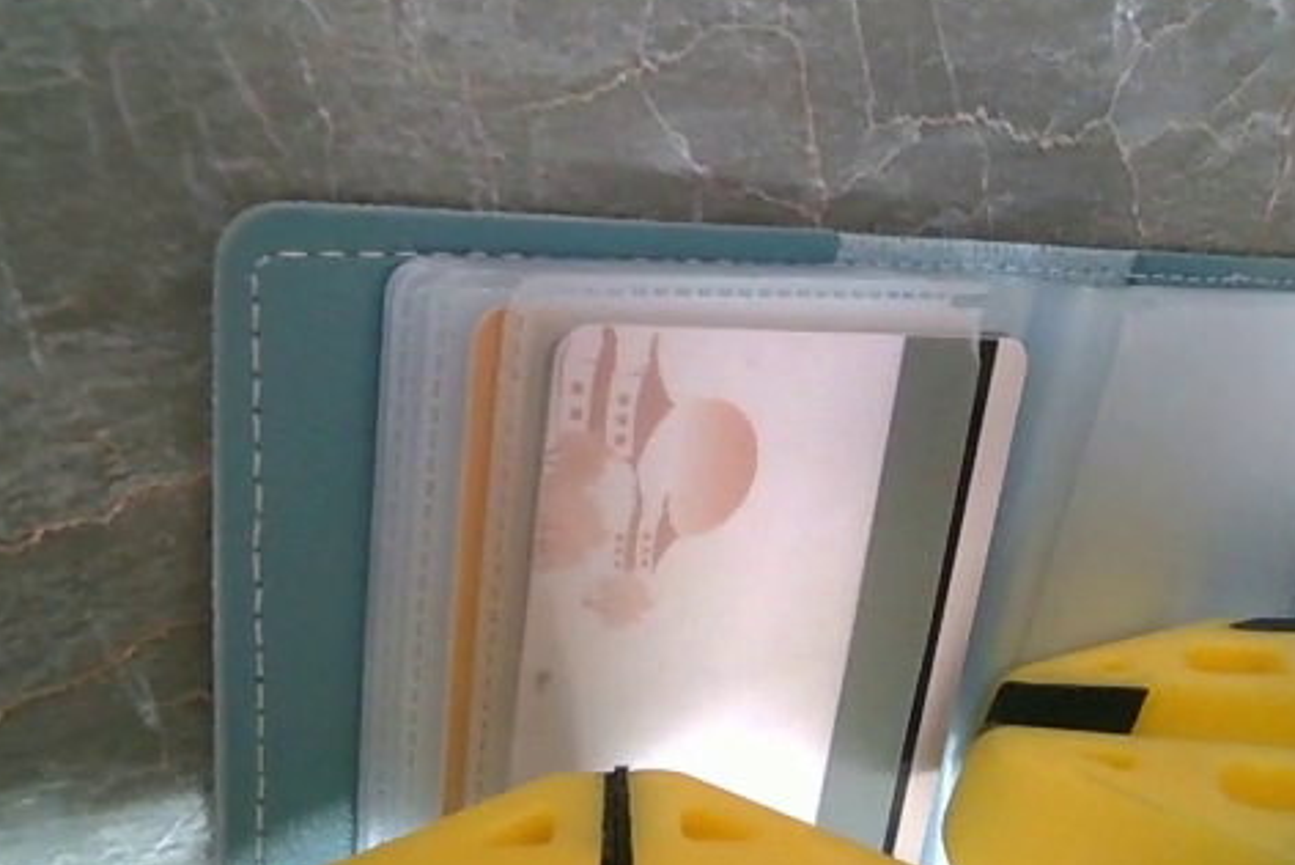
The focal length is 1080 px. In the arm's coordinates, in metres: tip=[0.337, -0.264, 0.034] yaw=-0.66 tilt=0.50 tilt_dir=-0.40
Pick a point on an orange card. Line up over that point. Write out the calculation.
Orange card: at (473, 586)
Going straight down, the gripper lands at: (559, 752)
Error right in the image ≈ -0.007 m
Error up in the image ≈ 0.019 m
Image right, in the arm's axes = (cos(yaw), sin(yaw)) = (cos(-0.66), sin(-0.66)) = (0.790, -0.613)
Image up, in the arm's axes = (-sin(yaw), cos(yaw)) = (0.613, 0.790)
Move = error right × image right + error up × image up = -0.007 × (0.790, -0.613) + 0.019 × (0.613, 0.790) = (0.006, 0.019) m
Target = tip + move = (0.337, -0.264) + (0.006, 0.019) = (0.343, -0.245) m
Length of the move = √(0.006² + 0.019²) = 0.01992 m
Lined up before the move (within 0.02 m)? 0.01992 < 0.02, so yes
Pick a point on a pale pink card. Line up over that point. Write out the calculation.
Pale pink card: at (698, 558)
Going straight down, the gripper lands at: (559, 752)
Error right in the image ≈ 0.014 m
Error up in the image ≈ 0.017 m
Image right, in the arm's axes = (cos(yaw), sin(yaw)) = (cos(-0.66), sin(-0.66)) = (0.790, -0.613)
Image up, in the arm's axes = (-sin(yaw), cos(yaw)) = (0.613, 0.790)
Move = error right × image right + error up × image up = 0.014 × (0.790, -0.613) + 0.017 × (0.613, 0.790) = (0.021, 0.005) m
Target = tip + move = (0.337, -0.264) + (0.021, 0.005) = (0.358, -0.259) m
Length of the move = √(0.021² + 0.005²) = 0.022 m
Lined up before the move (within 0.02 m)? 0.022 ≥ 0.02, so no
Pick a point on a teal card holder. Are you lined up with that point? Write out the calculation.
Teal card holder: at (286, 586)
Going straight down, the gripper lands at: (559, 752)
Error right in the image ≈ -0.022 m
Error up in the image ≈ 0.020 m
Image right, in the arm's axes = (cos(yaw), sin(yaw)) = (cos(-0.66), sin(-0.66)) = (0.790, -0.613)
Image up, in the arm's axes = (-sin(yaw), cos(yaw)) = (0.613, 0.790)
Move = error right × image right + error up × image up = -0.022 × (0.790, -0.613) + 0.020 × (0.613, 0.790) = (-0.005, 0.029) m
Target = tip + move = (0.337, -0.264) + (-0.005, 0.029) = (0.332, -0.235) m
Length of the move = √((-0.005)² + 0.029²) = 0.029 m
Lined up (within 0.02 m)? 0.029 ≥ 0.02, so no
